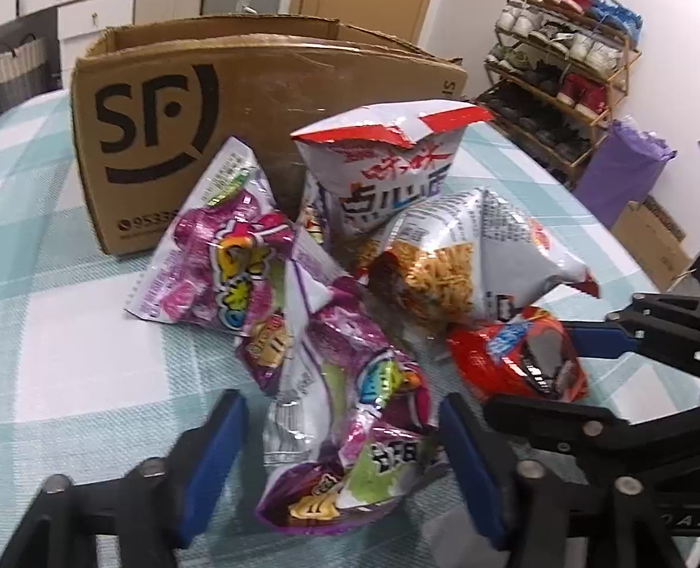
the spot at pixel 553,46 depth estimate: 1121 mm
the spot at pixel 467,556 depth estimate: 102 mm
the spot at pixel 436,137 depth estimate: 136 mm
